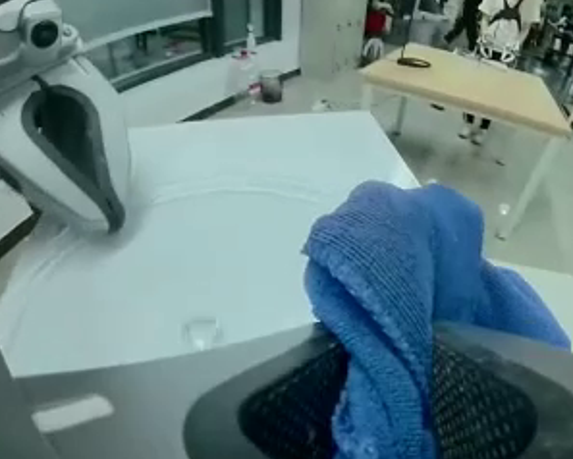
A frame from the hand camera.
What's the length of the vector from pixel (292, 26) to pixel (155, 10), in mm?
It's about 1451 mm.
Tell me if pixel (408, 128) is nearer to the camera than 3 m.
Yes
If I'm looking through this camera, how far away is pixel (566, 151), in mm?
Pixel (566, 151) sits about 1788 mm away.
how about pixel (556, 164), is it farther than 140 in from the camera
No
